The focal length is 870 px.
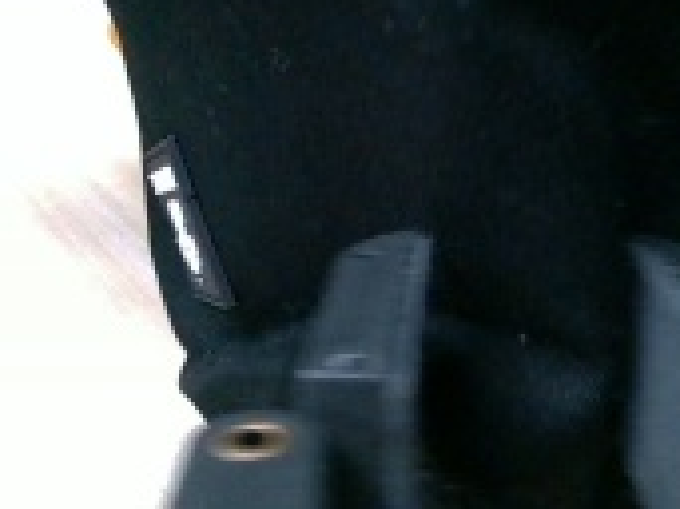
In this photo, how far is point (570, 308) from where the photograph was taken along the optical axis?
0.09 metres

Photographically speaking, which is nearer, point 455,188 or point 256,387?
point 455,188

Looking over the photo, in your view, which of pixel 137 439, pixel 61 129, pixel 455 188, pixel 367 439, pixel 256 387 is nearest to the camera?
pixel 367 439

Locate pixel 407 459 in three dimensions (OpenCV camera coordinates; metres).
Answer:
(0.006, 0.018, 0.075)

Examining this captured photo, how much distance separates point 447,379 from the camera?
10.8 cm

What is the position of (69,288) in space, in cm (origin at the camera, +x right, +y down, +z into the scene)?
(-8.2, 1.0, 27.5)

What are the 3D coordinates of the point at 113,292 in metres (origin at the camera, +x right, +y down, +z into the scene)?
(-0.067, 0.011, 0.269)

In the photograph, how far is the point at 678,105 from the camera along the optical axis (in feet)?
0.29

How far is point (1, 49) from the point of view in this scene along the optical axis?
17.98 inches

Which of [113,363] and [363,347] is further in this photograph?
[113,363]

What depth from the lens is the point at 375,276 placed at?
9.1 cm

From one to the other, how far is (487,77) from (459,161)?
1.0 cm

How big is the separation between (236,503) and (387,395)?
16 mm

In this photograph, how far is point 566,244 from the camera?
0.303 feet

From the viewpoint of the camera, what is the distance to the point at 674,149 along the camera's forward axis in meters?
0.09

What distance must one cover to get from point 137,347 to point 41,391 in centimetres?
2.6

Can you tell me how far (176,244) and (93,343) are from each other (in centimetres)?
12.4

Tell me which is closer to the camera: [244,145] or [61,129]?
[244,145]

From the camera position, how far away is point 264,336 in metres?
0.13

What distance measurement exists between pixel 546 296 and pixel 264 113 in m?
0.04

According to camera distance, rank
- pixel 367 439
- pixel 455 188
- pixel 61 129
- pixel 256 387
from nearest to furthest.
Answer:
pixel 367 439 → pixel 455 188 → pixel 256 387 → pixel 61 129

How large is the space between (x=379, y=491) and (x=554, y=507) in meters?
0.05

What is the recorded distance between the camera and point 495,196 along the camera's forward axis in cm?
9.3
